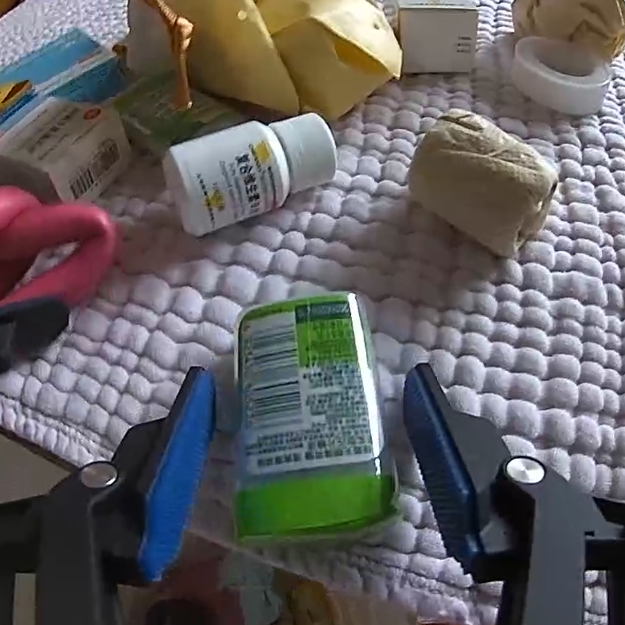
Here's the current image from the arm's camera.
Q1. Measuring x from the photo's centre, increasing to the right, is the white tape roll's horizontal error negative or positive?
A1. Positive

Q2. Pushing it away from the image centre, which direction does the beige paper wad go: left or right?
A2. Right

Q3. To touch the green-labelled pack, would the camera have to travel farther than the white tape roll is from it?
A3. No

Q4. If the yellow pouch is handed over to where the white tape roll sits, which way does it travel in the image, left or right?
A4. Right

Q5. If the green-labelled pack were pushed straight toward the beige paper wad, which way would it move from the camera's view, left or right?
A5. Right

Q6. If the photo is rotated 90 degrees clockwise, which ends up farther right: the white pill bottle near (x=248, y=174) or the green-labelled pack?
A6. The white pill bottle

